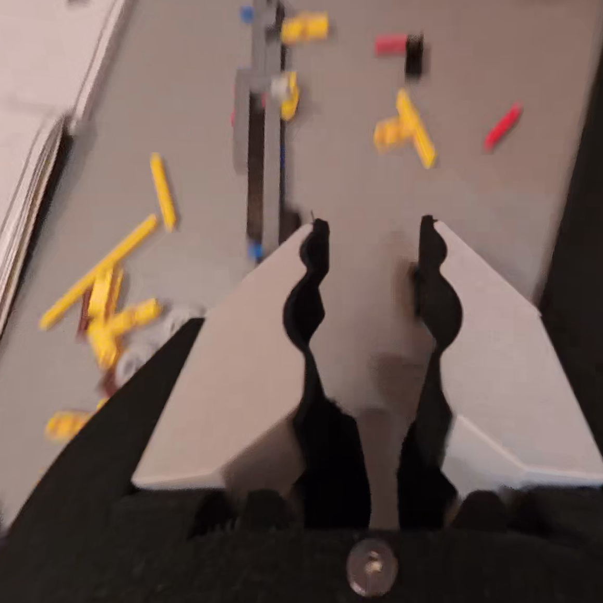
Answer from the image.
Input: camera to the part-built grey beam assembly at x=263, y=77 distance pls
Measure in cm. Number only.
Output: 21.1
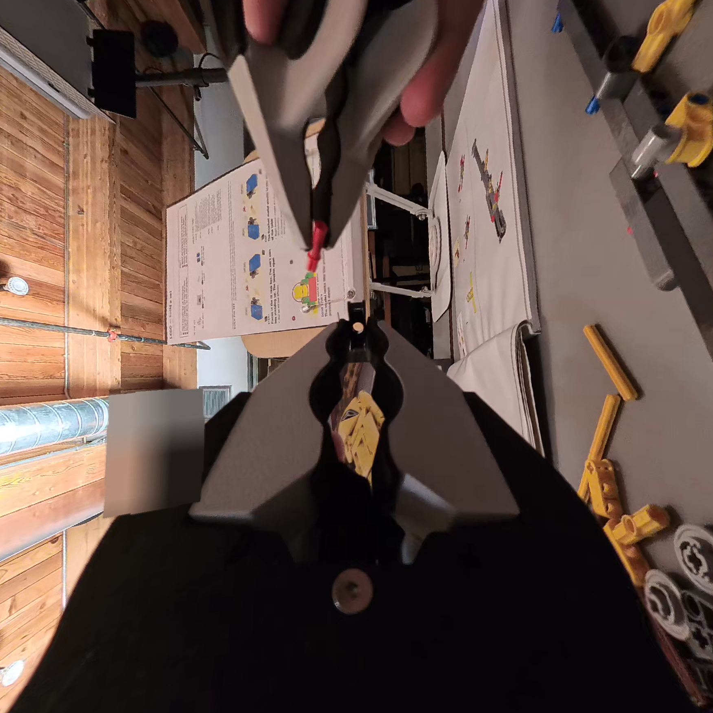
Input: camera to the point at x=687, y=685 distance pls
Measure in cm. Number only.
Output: 10.2
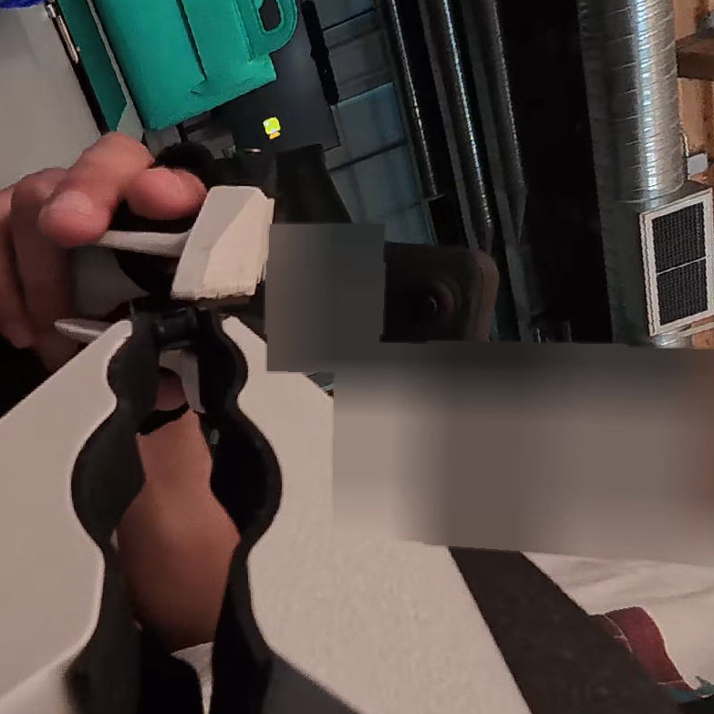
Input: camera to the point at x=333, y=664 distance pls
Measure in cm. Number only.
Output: 7.0
